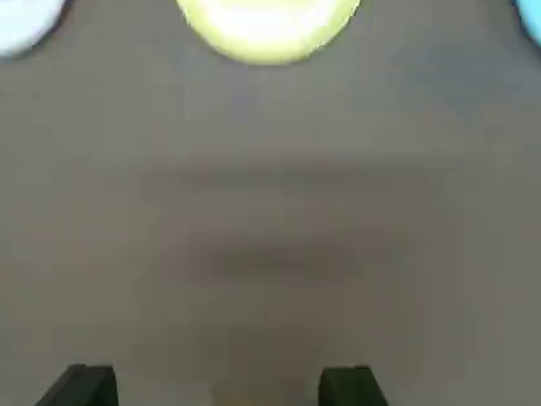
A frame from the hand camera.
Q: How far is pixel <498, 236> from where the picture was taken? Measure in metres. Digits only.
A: 0.511
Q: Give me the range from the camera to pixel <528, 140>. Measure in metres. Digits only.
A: 0.488
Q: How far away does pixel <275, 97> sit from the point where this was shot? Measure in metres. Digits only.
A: 0.479
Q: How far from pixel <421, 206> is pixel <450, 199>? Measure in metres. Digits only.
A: 0.031
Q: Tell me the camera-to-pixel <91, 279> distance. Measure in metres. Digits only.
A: 0.522
